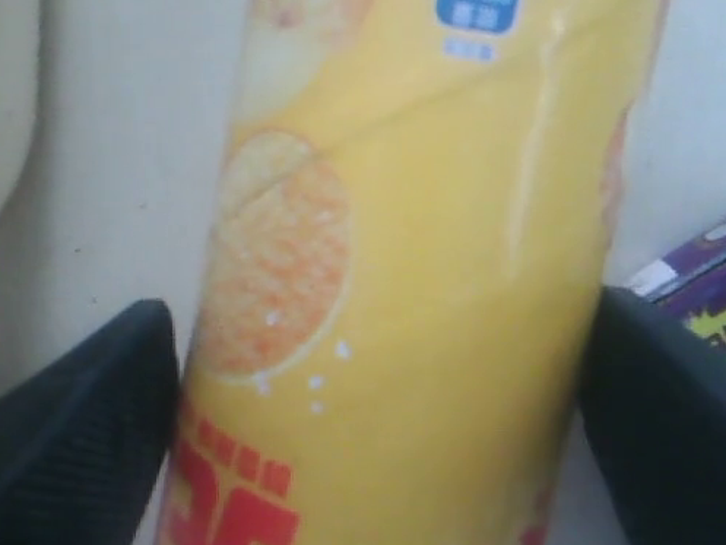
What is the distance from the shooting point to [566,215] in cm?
9.5

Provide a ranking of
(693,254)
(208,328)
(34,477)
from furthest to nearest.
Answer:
(693,254) > (208,328) > (34,477)

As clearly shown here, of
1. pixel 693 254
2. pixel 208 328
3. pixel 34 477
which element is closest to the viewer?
pixel 34 477

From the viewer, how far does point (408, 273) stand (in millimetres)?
89

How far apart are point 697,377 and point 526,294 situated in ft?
0.075

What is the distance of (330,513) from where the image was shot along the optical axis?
0.306 ft

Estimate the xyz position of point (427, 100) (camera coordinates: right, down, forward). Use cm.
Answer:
(0.8, -2.1, 8.6)

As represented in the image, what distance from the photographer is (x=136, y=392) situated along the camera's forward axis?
102mm

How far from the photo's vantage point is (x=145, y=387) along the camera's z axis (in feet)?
0.347

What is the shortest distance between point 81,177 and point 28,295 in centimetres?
3.0

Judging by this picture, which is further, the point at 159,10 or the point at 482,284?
the point at 159,10

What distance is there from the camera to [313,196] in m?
0.090

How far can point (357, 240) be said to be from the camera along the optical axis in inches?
3.51

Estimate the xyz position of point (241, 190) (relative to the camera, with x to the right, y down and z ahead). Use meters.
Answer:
(-0.016, -0.011, 0.097)

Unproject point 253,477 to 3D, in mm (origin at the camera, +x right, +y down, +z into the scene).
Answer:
(-14, 26, 96)

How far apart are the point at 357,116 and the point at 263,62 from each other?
0.018 metres

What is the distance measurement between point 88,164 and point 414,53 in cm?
10.0

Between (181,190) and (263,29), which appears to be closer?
(263,29)

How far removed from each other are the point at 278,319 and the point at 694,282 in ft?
0.242

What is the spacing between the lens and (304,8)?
91 millimetres

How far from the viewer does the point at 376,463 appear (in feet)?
0.302

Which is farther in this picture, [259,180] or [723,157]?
[723,157]

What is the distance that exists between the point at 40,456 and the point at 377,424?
0.125 ft
